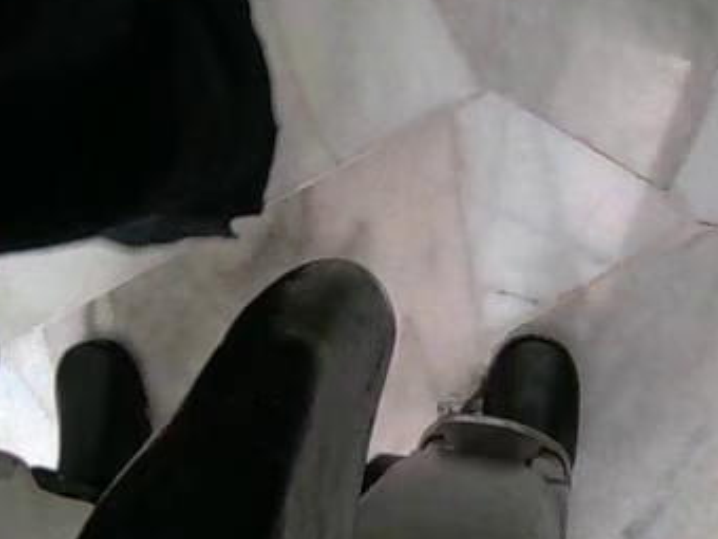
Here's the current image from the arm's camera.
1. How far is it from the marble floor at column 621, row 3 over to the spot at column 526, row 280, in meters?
0.216 metres
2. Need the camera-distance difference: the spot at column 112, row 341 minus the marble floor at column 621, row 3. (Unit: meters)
0.101 metres
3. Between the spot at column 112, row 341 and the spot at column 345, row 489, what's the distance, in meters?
0.659 metres
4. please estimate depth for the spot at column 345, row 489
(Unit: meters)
0.079 metres
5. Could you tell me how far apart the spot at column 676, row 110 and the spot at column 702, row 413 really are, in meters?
0.223 metres
